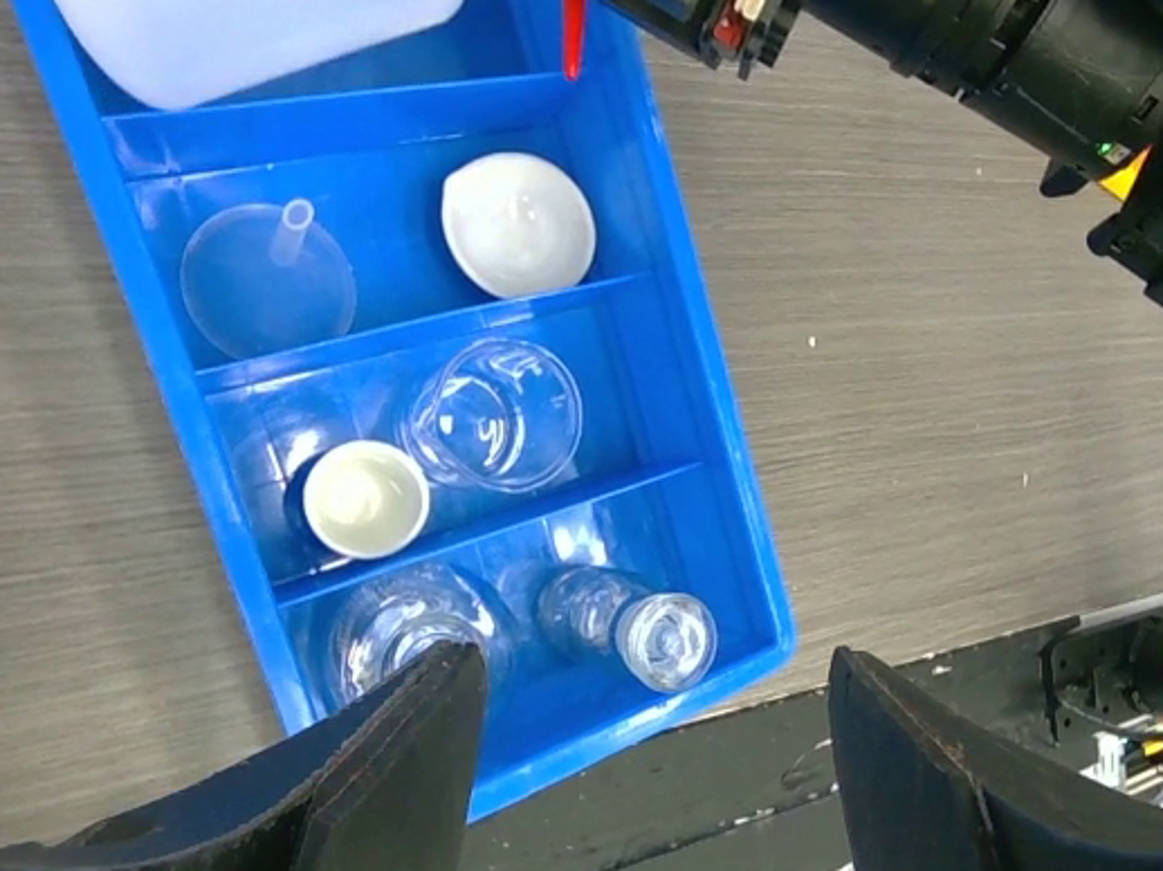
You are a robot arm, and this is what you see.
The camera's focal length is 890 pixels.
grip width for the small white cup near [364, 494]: 4.6 centimetres
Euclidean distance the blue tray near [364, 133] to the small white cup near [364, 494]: 14.4 centimetres
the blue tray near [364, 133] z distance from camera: 34.5 centimetres
